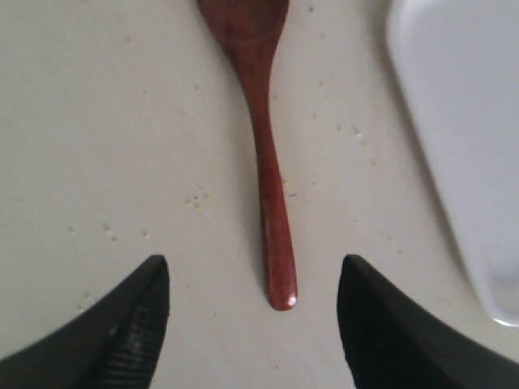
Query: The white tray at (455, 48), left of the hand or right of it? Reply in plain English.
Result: To grasp the white tray at (455, 48), the jaws have to slide right.
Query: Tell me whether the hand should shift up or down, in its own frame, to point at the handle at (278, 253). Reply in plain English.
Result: For pointing at the handle at (278, 253), the required vertical shift in the end effector's frame is down.
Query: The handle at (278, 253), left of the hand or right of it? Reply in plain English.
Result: To grasp the handle at (278, 253), the jaws have to slide right.
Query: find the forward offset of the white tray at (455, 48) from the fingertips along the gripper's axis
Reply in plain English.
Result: The forward distance from the fingertips along the gripper's pointing direction to the white tray at (455, 48) is 4.2 in.
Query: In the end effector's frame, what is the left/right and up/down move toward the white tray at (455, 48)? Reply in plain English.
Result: The sideways and vertical offset from the gripper's axis to the white tray at (455, 48) is 3.9 in to the right and 2.4 in up.
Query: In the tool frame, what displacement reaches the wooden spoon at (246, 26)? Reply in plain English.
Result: Using the gripper's own axes, the move from the fingertips to the wooden spoon at (246, 26) is 0.1 in to the left, 2.9 in up and 3.1 in forward.
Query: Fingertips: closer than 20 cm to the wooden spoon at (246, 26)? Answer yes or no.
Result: Yes.
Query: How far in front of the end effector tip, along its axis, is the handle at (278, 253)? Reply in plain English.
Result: The along-axis distance from the fingertips to the handle at (278, 253) works out to 2.4 in.
